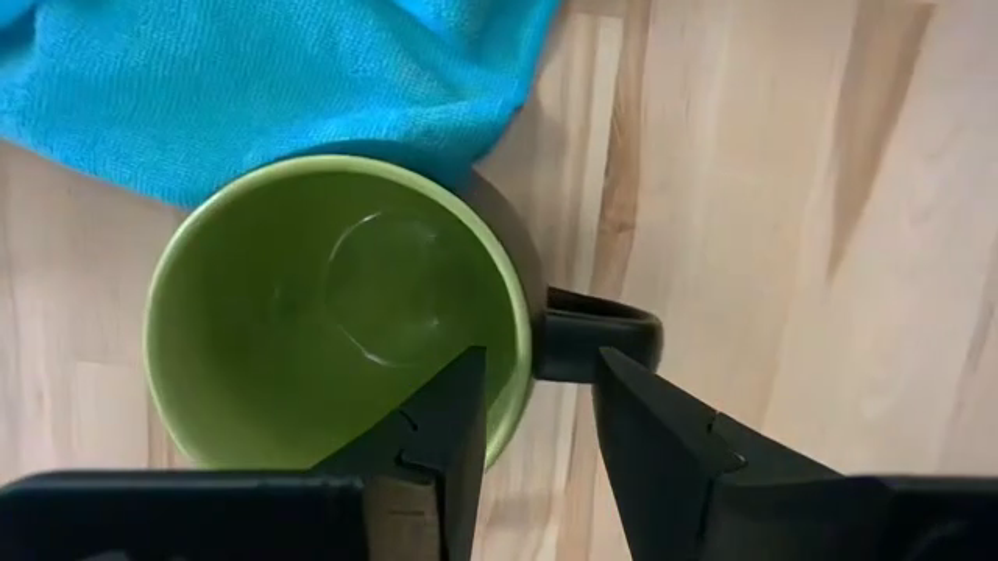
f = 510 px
Looking at this frame, how far are the fingertips from the handle? Round it.
Answer: 1 inch
Compute the distance along the gripper's forward axis from the finger tips to the green-lined dark mug.
[A] 2 inches [B] 3 inches [C] 5 inches [D] 8 inches
Answer: B
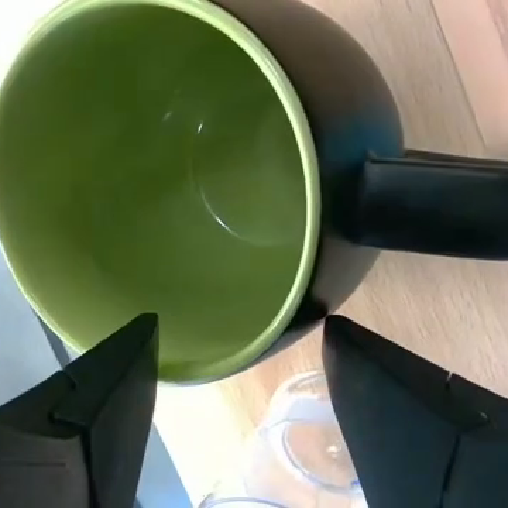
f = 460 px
Looking at this frame, how far are the fingertips from the green-lined dark mug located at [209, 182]?
[A] 3 inches [B] 2 inches [C] 4 inches [D] 6 inches
Answer: A
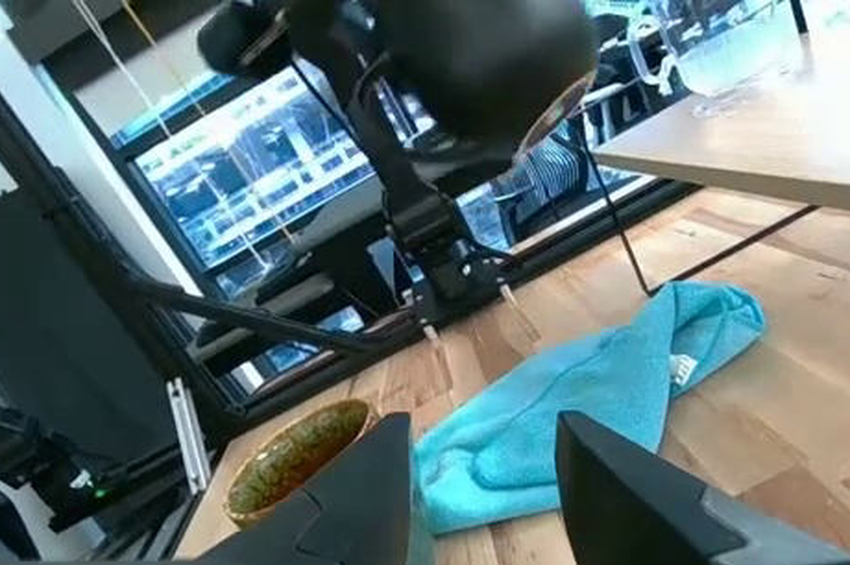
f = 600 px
Looking at this frame, how far are the fingertips from the cup located at [732, 43]?
[A] 17 inches [B] 8 inches [C] 4 inches
Answer: A
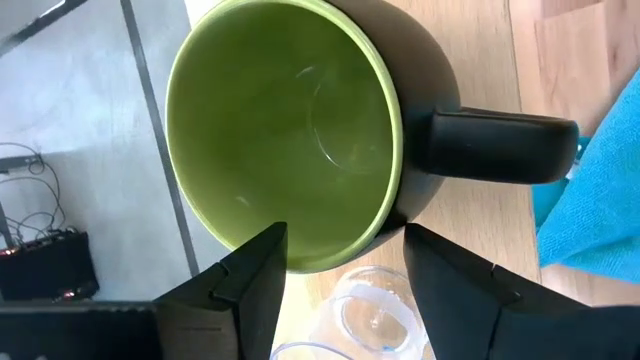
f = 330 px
Looking at this frame, how far are the fingertips from the green-lined dark mug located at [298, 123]?
[A] 6 inches [B] 3 inches [C] 1 inch
Answer: B
